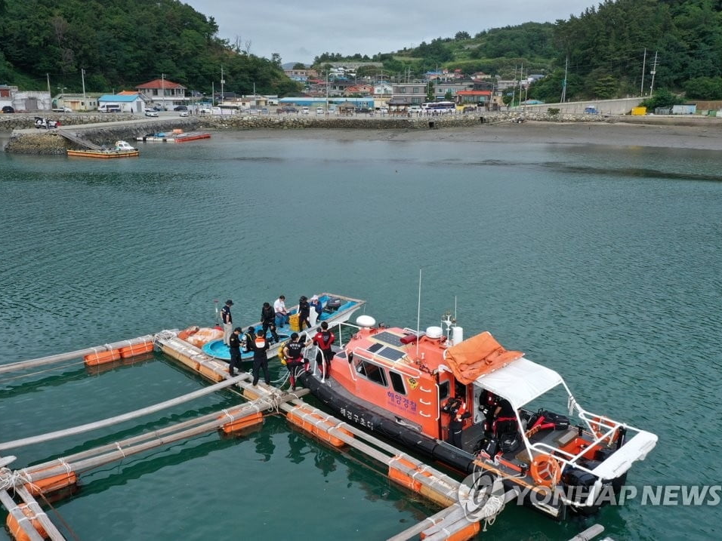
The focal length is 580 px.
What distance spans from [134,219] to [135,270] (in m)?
11.7

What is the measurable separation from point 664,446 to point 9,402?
56.6 ft

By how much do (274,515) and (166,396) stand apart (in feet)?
19.9

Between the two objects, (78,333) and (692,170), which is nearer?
(78,333)

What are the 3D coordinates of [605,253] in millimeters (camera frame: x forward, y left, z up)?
(30528, -12703, 862)

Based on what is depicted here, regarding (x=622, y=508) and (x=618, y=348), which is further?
(x=618, y=348)

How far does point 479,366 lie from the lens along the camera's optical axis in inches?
482

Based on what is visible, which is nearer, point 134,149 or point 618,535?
point 618,535

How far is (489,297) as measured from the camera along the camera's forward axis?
78.9ft

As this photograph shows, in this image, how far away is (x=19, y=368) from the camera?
16.5 m

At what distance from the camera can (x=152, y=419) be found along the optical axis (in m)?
15.4

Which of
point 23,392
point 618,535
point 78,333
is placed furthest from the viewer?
point 78,333

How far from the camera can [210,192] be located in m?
46.6

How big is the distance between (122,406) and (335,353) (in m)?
6.02

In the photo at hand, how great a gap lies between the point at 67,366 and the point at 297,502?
397 inches

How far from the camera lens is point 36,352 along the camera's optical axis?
18.9 meters

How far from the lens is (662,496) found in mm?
12436

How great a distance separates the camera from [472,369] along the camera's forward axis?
12.1 meters

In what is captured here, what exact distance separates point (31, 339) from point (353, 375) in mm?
12227

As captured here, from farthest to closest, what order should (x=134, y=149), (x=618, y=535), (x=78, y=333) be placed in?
(x=134, y=149) > (x=78, y=333) > (x=618, y=535)

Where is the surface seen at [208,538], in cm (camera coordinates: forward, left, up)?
(1126, 295, -519)

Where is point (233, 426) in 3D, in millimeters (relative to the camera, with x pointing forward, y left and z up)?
(14592, 3192, -3920)

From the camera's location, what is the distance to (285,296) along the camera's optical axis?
24071 millimetres
